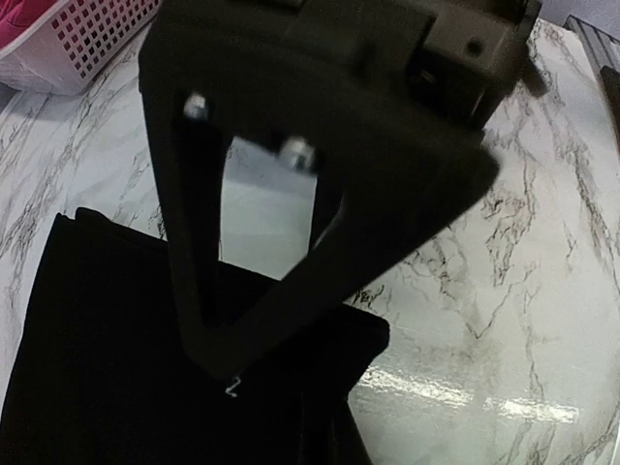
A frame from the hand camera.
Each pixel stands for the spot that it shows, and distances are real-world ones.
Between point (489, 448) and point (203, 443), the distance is 6.0 in.
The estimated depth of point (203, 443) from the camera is 5.6 in.
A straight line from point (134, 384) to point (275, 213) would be 5.1 in long.
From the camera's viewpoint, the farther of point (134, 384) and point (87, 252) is point (87, 252).
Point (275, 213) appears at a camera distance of 7.5 in.
